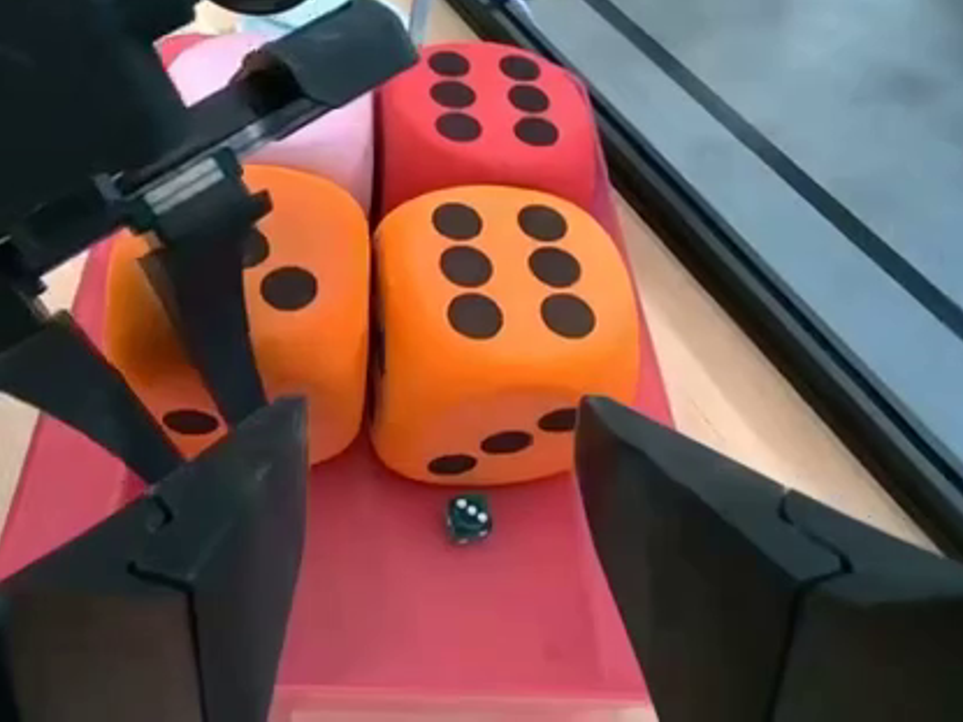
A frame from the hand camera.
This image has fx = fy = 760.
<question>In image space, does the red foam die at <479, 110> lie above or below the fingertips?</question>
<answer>Above.</answer>
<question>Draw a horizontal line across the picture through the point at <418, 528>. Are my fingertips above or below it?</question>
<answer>Above.</answer>
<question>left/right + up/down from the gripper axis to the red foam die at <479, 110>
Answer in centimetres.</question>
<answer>2.6 cm to the right and 2.3 cm up.</answer>
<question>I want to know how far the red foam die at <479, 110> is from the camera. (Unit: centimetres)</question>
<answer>Approx. 28.6 cm.</answer>
